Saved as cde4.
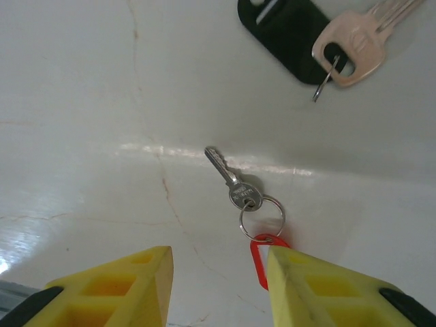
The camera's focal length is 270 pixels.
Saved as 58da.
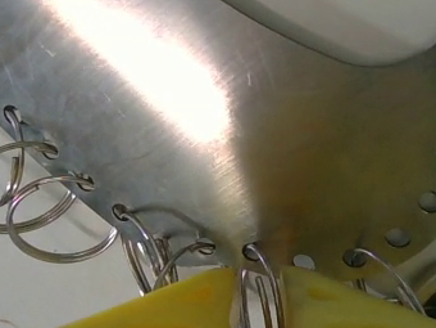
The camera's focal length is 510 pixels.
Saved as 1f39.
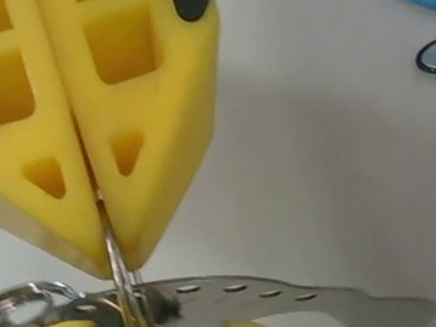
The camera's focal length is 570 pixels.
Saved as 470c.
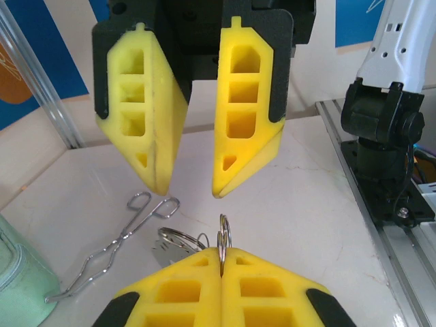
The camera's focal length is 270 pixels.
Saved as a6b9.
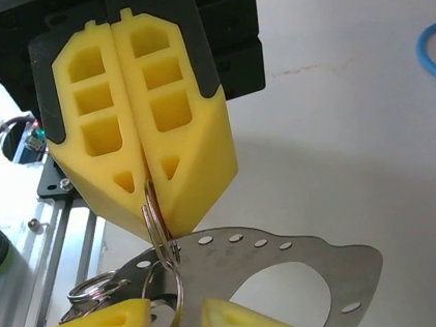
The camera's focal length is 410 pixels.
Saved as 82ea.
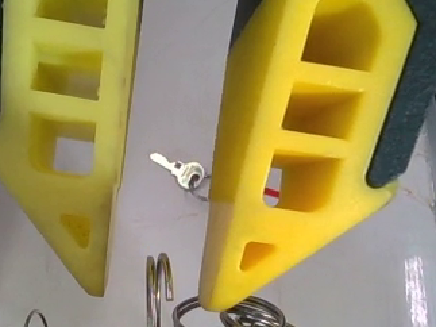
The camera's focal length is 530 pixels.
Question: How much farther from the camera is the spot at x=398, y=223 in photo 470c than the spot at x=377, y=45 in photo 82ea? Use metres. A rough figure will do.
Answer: 0.25 meters

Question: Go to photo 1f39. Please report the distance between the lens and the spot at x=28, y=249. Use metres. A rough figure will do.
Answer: 0.31 meters

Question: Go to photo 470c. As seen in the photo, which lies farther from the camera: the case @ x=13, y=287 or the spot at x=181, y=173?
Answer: the spot at x=181, y=173

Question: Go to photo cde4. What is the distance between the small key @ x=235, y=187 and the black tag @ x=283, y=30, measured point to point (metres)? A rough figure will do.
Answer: 0.07 meters

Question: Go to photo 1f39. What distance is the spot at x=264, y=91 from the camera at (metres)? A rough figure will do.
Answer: 0.39 meters

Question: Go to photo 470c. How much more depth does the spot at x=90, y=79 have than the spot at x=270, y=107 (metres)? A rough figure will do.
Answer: 0.63 meters

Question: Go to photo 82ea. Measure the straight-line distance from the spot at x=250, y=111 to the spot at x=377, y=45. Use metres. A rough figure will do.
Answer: 0.02 meters

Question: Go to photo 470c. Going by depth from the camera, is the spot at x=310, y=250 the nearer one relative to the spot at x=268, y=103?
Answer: no

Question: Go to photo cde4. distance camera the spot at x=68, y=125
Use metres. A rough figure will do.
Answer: 0.14 meters

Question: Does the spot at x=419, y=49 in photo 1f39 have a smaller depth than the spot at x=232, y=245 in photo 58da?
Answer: no

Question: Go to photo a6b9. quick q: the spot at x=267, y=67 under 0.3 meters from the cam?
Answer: no

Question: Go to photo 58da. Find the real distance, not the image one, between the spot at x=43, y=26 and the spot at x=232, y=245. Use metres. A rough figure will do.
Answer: 0.05 meters

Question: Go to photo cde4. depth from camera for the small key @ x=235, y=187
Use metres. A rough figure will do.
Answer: 0.13 meters

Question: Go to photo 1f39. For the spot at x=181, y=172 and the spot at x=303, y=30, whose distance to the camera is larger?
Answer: the spot at x=303, y=30

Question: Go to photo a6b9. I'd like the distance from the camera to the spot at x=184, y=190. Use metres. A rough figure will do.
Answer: 0.10 meters

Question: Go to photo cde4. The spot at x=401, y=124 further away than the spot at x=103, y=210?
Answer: no

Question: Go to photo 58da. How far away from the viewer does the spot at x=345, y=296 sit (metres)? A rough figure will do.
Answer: 0.08 meters

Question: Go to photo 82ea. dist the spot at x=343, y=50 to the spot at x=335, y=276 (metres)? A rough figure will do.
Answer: 0.22 meters

